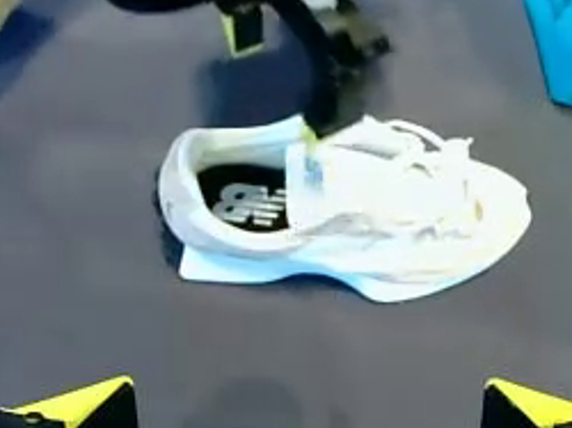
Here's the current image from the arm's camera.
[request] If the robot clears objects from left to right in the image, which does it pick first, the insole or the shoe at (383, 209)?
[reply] The insole
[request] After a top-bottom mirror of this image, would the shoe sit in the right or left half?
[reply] Right
